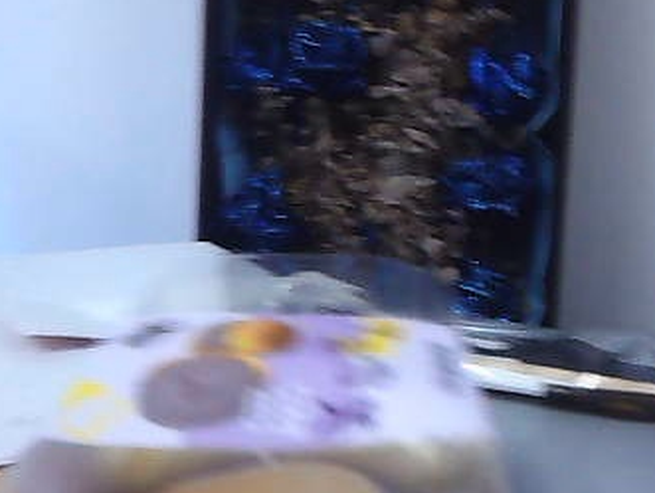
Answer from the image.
Compute the depth of the point at <483, 311> in camera coordinates. Report lengths in centimetres. Just the number.
=> 51.5
Give the depth of the point at <12, 232> relative to the camera. Report lengths in centimetres. Just the number.
=> 68.0
How far does the point at <147, 107> lie from the point of view of this shot? Report lengths in centimetres. Just the number.
=> 65.1
Could you estimate how far the point at <0, 24> is from the camera? Report lengths in centimetres. Just the number.
=> 64.6
How far back from the lens is the point at <566, 373>? Report lengths in centimetres. Just the number.
=> 29.0
What's the length of the vector from the point at <620, 153> to the point at <147, 107>? Report lengths in centimetres. Just the number.
=> 33.9
